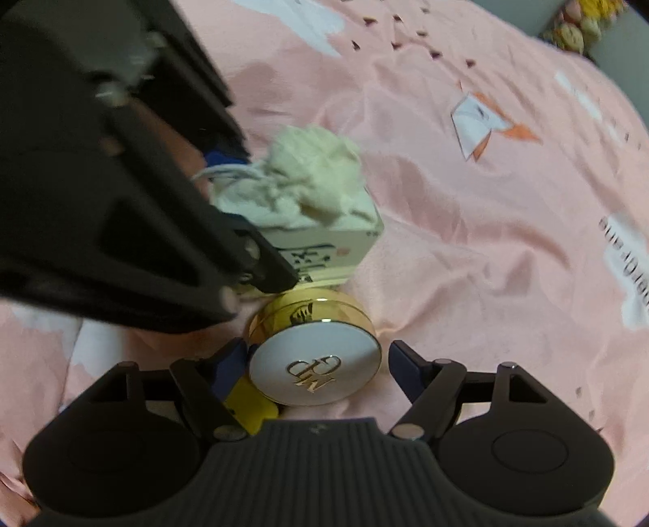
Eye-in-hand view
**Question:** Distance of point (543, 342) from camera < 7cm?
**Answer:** No.

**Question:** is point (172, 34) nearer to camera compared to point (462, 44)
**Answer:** Yes.

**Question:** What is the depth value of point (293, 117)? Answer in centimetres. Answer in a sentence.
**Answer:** It's about 17.8cm away.

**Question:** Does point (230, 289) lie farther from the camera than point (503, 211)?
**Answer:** No.

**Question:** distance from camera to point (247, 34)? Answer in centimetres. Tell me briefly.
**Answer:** Roughly 13.5cm.

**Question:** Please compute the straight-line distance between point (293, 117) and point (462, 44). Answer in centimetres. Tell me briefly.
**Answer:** Just about 28.0cm.

